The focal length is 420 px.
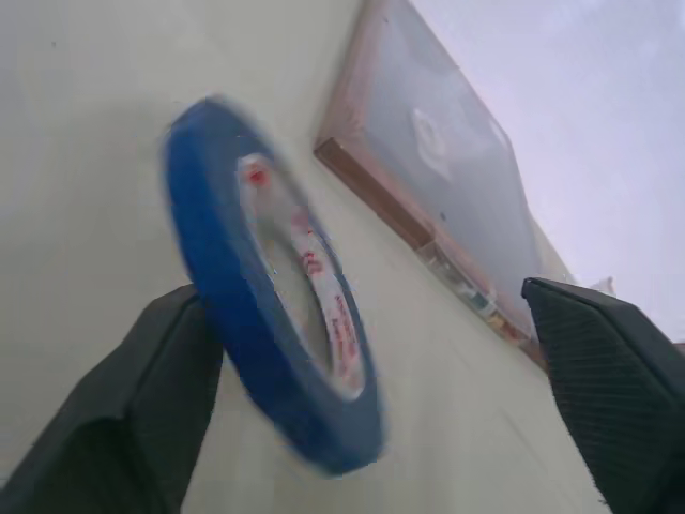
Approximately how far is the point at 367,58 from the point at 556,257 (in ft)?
1.299

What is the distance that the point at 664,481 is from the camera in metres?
0.060

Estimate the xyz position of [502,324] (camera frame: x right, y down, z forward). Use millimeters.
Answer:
(121, 50, 318)

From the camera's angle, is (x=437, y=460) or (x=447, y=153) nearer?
(x=437, y=460)

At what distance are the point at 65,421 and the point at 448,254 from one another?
250 mm

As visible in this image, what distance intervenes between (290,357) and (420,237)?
208mm

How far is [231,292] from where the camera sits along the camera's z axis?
0.074m

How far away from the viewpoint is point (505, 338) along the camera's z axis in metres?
0.328

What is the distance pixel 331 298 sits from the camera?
0.164m

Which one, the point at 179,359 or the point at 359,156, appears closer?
the point at 179,359

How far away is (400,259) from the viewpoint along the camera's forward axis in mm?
263

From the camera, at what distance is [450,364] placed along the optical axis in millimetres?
248

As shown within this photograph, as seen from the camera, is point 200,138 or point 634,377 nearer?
point 634,377

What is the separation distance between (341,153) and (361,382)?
0.140 m

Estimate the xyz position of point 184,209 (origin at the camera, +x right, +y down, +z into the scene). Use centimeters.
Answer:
(-2.8, -0.9, 7.6)

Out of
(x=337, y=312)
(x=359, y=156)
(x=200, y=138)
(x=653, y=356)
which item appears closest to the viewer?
(x=653, y=356)

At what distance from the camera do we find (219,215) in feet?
0.247

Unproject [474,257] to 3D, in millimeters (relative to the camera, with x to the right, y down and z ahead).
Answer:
(97, -1, 311)

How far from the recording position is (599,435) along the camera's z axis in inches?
2.81

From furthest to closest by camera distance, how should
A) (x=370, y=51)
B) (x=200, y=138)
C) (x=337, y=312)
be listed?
(x=370, y=51)
(x=337, y=312)
(x=200, y=138)

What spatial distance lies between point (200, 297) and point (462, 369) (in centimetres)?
21.6

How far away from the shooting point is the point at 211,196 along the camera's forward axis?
0.249ft

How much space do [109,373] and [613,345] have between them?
7.8 cm
